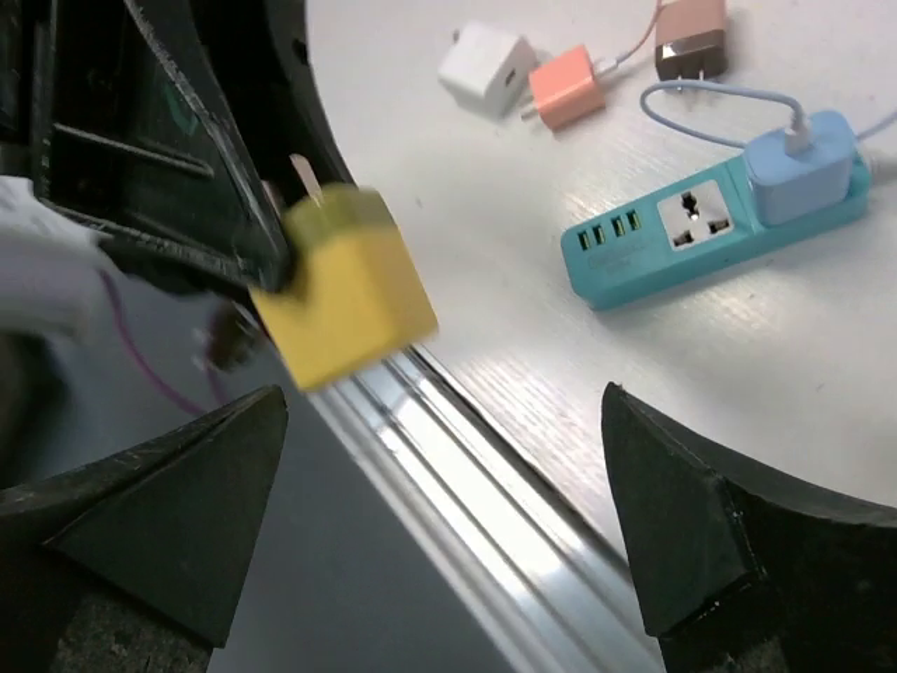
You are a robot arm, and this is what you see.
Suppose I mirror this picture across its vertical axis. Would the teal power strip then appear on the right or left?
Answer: Left.
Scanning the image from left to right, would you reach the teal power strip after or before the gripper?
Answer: After.
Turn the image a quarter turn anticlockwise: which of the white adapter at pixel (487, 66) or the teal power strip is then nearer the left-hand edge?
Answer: The white adapter.
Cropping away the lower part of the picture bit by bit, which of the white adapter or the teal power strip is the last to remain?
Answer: The white adapter.
